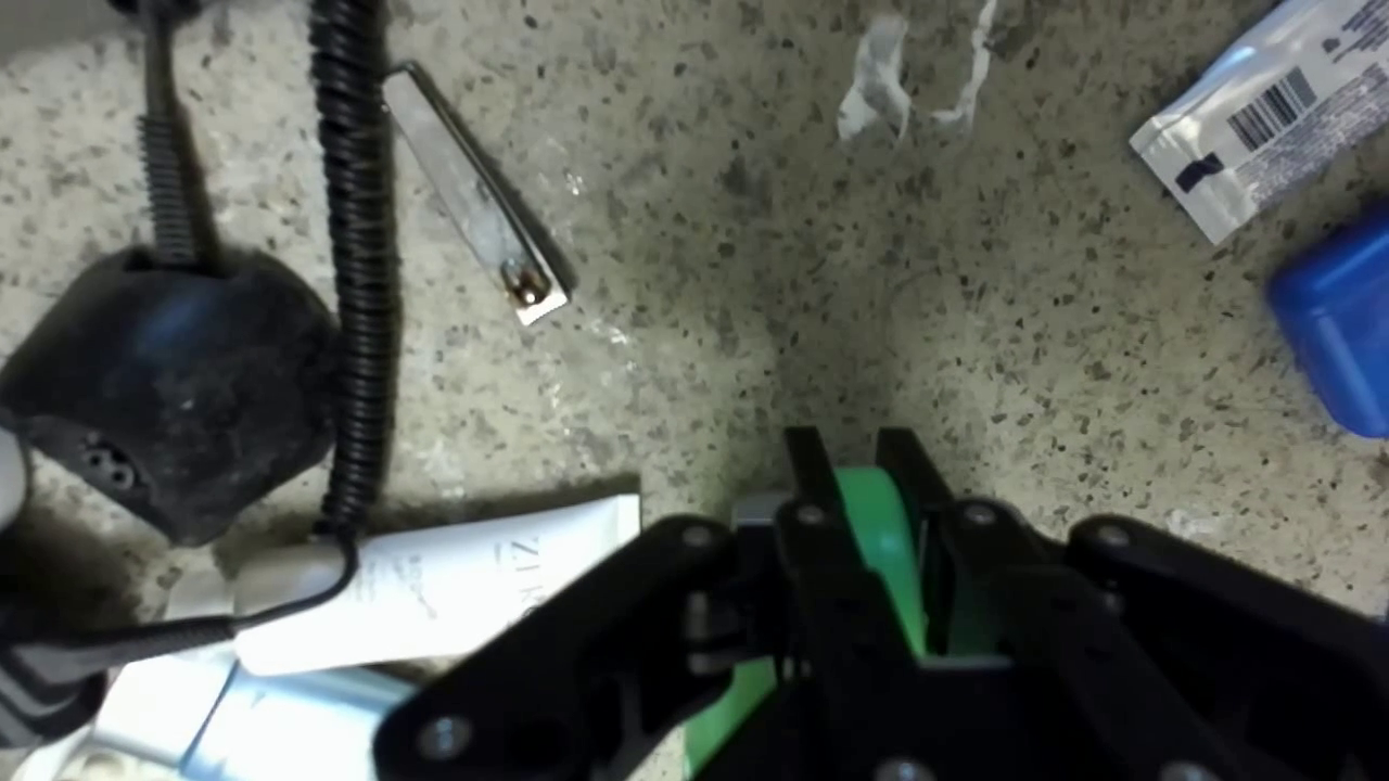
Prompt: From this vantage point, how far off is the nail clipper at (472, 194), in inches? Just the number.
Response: 7

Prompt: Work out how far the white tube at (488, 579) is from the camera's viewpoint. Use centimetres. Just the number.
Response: 19

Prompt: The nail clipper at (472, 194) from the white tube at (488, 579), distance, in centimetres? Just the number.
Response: 9

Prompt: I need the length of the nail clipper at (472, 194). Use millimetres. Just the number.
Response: 57

